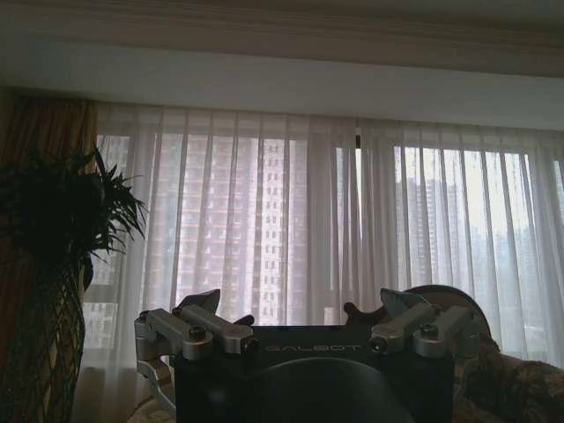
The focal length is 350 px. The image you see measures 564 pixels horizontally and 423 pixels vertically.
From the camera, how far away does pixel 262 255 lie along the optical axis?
2.427m

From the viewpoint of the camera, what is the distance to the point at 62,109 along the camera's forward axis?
2.325 metres

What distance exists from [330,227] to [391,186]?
584 mm

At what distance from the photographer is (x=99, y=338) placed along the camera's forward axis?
2.273 metres

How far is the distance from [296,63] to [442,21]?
80.8cm

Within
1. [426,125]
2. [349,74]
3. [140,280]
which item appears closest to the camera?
[349,74]

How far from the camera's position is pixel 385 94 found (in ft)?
7.089

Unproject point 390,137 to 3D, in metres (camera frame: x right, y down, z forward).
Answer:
(0.833, -0.599, 2.709)

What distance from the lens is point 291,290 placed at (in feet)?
7.879

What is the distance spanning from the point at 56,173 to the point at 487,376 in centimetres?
216.3

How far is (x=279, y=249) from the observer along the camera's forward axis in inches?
96.22

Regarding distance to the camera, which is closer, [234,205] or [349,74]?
[349,74]

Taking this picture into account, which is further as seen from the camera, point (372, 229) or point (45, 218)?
point (372, 229)

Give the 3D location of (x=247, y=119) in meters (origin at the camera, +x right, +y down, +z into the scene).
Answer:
(-0.276, -0.713, 2.598)

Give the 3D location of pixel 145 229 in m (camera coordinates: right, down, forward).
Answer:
(-0.956, 0.103, 2.395)

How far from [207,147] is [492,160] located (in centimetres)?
221.5

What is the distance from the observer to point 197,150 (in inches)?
99.37

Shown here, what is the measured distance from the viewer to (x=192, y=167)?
8.189ft

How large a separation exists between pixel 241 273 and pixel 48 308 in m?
1.125

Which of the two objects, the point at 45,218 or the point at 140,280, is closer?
the point at 45,218

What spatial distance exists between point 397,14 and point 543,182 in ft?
6.295

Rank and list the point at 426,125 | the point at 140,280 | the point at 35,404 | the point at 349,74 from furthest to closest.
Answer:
the point at 426,125 > the point at 140,280 > the point at 349,74 > the point at 35,404

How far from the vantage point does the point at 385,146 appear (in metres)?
2.692
